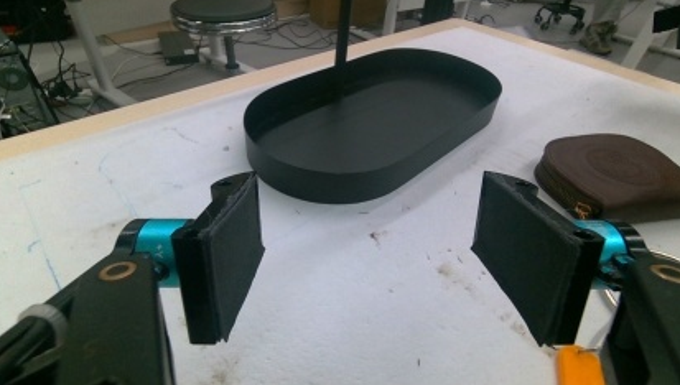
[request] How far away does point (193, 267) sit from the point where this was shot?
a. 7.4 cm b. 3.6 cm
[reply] a
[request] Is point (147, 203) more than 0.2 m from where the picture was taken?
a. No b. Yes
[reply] b
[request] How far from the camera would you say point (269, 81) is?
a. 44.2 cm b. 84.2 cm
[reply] a
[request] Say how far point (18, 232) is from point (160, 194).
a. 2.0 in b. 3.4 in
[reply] b
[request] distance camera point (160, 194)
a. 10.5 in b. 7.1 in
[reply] a
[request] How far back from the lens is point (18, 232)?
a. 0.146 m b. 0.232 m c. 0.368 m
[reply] b
